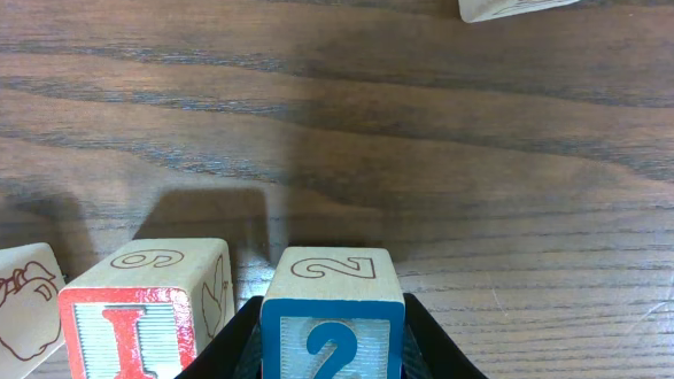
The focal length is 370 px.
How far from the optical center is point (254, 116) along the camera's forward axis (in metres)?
0.100

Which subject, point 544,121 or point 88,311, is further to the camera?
point 544,121

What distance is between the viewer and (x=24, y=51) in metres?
0.096

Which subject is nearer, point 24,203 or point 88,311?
point 88,311

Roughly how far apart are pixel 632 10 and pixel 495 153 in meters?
0.048

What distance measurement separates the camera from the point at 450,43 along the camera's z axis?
0.096 m

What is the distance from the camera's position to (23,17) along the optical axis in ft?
0.308

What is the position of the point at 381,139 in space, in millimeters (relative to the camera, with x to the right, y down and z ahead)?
(12, -14, 102)

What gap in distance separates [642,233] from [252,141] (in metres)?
0.114

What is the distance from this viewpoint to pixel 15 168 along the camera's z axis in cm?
10.3

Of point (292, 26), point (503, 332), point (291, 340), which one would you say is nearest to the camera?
point (291, 340)

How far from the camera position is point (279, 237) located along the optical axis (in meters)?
0.108

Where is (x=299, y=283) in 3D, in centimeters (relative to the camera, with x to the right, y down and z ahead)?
(-0.8, 2.0, 8.1)

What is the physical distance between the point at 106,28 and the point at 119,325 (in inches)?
2.94

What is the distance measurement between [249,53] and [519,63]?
71mm

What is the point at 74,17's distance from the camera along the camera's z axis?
9.4 cm

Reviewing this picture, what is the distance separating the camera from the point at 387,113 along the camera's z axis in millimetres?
100
